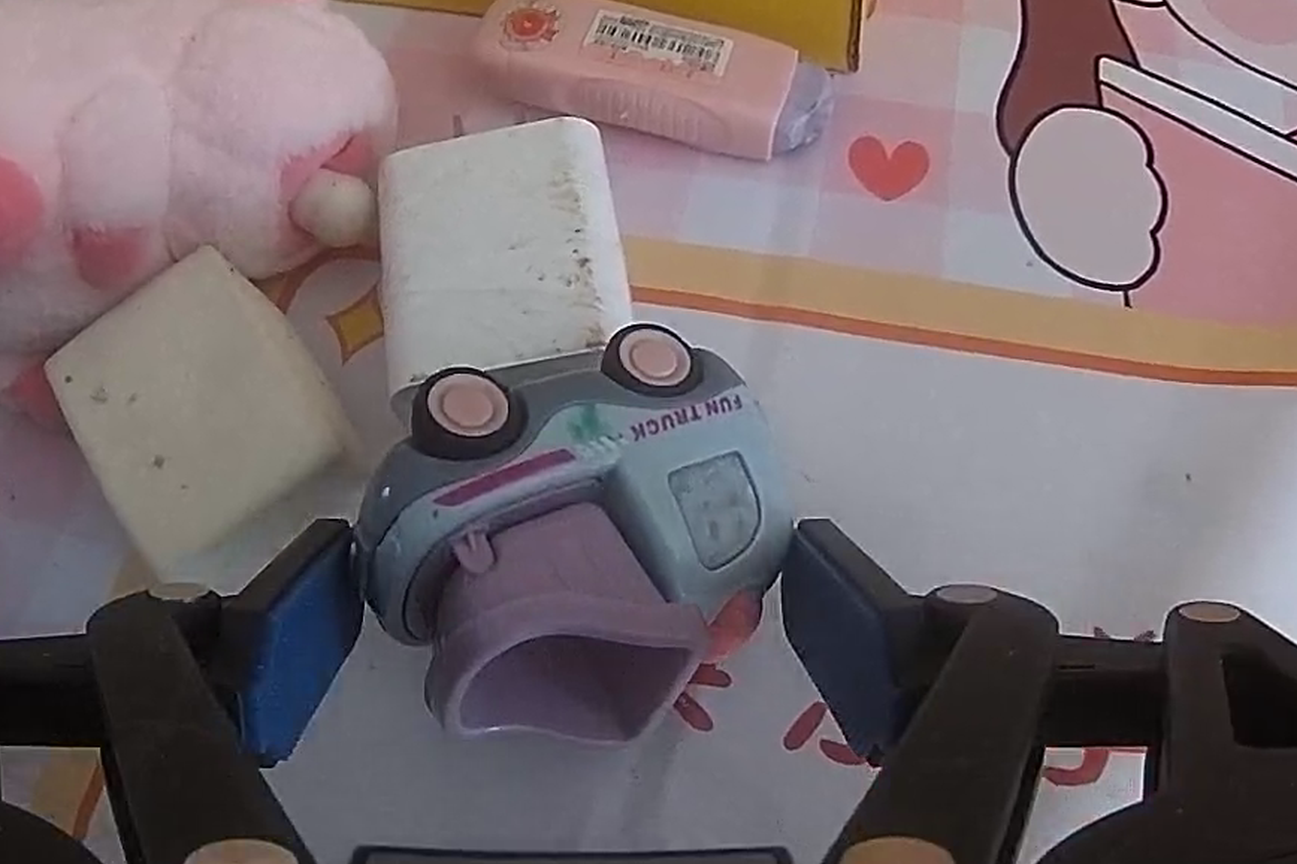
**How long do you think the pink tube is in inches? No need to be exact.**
3 inches.

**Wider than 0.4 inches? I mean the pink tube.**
Yes.

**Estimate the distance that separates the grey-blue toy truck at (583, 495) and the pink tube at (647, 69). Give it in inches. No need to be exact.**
5 inches.

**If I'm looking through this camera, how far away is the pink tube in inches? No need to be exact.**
9 inches.

